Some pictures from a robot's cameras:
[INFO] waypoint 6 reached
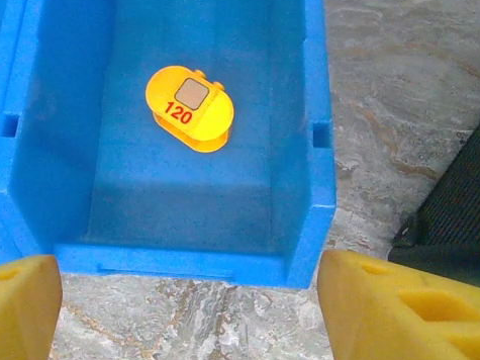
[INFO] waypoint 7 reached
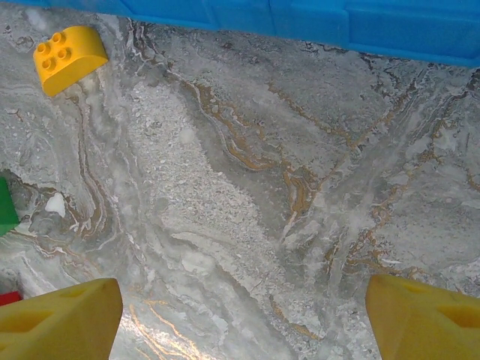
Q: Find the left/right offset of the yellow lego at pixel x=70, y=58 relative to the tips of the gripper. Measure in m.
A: left by 0.137 m
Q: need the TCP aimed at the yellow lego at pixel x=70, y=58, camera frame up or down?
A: up
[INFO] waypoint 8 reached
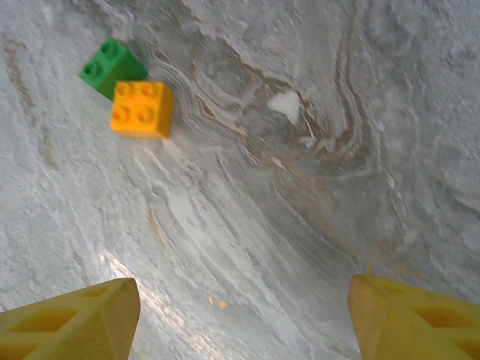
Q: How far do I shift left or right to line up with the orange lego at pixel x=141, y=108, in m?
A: left by 0.060 m
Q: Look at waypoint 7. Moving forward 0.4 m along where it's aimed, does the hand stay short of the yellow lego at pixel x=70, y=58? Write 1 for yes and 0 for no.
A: 0
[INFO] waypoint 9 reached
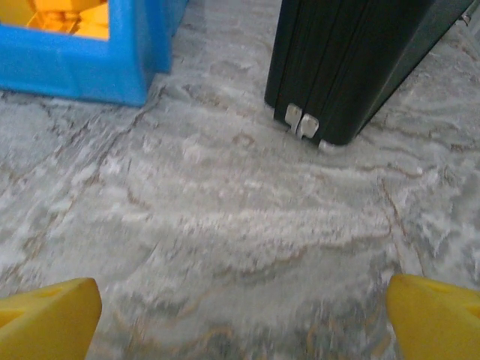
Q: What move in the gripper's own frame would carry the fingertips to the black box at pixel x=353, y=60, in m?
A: right by 0.052 m, up by 0.065 m and forward by 0.078 m
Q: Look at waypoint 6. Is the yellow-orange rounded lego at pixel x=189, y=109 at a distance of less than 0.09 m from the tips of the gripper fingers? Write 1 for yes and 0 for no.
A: 0
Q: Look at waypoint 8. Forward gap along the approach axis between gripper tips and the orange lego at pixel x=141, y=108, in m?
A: 0.108 m
